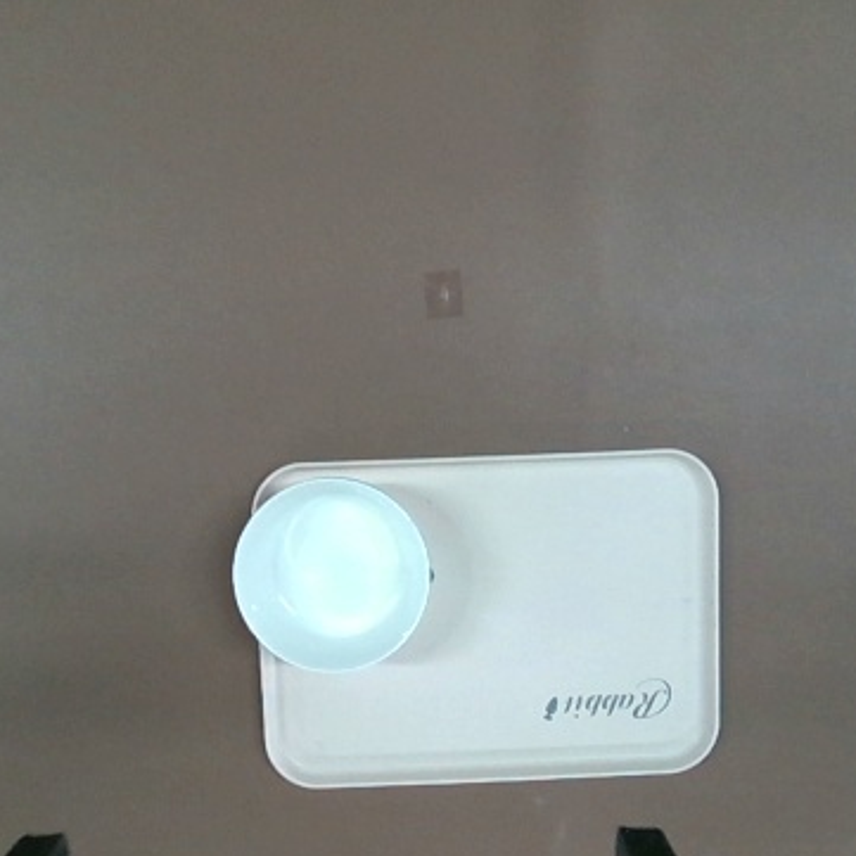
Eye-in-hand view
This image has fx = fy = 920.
Does the white bowl at (333, 560) lie left or right of the jaws?

Left

How much distance separates the camera from the white bowl at (333, 560)? Roughly is fine.

Roughly 23 in

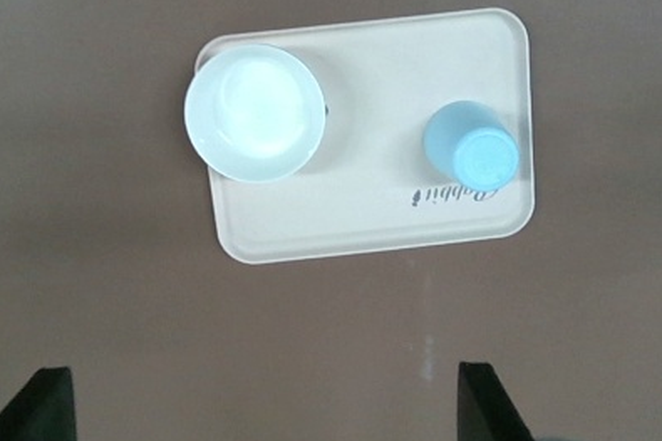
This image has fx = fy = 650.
Does the white bowl at (255, 99) lie left or right of the jaws?

Left

How much distance separates the camera from the light blue cup at (470, 148)? Roughly is fine.

Roughly 21 in

